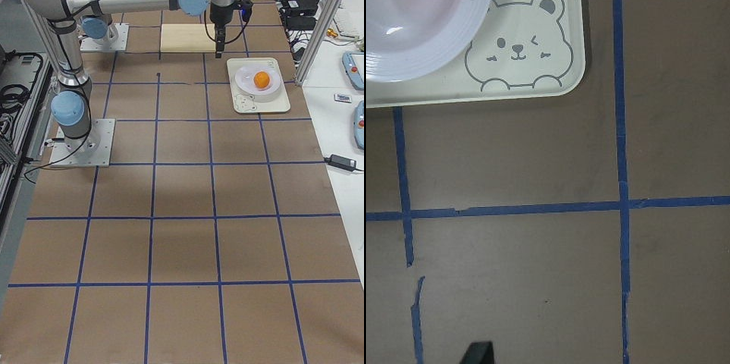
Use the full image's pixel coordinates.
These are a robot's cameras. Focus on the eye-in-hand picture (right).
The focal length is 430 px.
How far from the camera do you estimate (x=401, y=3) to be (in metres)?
0.475

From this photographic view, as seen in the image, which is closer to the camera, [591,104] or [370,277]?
[591,104]

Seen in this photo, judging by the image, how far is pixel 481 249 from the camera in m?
0.490

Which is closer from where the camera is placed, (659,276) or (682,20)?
(682,20)

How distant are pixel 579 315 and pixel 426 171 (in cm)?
23.7

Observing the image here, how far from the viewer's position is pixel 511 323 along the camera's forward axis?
19.64 inches

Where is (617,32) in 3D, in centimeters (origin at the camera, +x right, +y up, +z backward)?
(7.4, 15.9, -45.8)

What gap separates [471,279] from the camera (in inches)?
19.46

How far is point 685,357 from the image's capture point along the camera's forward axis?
49.0 centimetres

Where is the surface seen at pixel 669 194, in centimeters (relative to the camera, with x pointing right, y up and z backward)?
(13.6, -1.4, -47.2)

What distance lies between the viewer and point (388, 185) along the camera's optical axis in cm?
49.1

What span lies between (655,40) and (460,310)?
37.1cm

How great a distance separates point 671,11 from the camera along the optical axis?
451 millimetres

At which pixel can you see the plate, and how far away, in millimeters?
(403, 27), 476 millimeters

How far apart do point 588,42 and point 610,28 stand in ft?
0.091

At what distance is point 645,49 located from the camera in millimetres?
457

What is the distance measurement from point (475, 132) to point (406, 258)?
16.1cm
